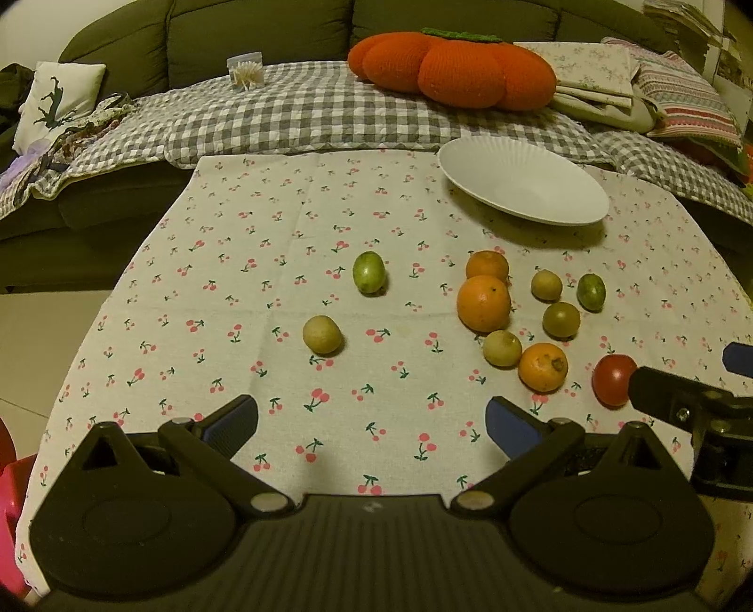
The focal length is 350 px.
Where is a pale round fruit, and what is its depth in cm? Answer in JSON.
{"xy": [323, 336], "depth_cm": 23.8}
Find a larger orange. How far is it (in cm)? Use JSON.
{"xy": [484, 304], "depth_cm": 24.0}
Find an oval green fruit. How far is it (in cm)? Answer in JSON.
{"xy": [370, 275], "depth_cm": 27.5}
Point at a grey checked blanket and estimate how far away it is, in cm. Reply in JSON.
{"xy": [312, 105], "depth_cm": 45.1}
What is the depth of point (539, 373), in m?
0.21
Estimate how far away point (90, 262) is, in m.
0.62
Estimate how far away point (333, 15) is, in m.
0.69
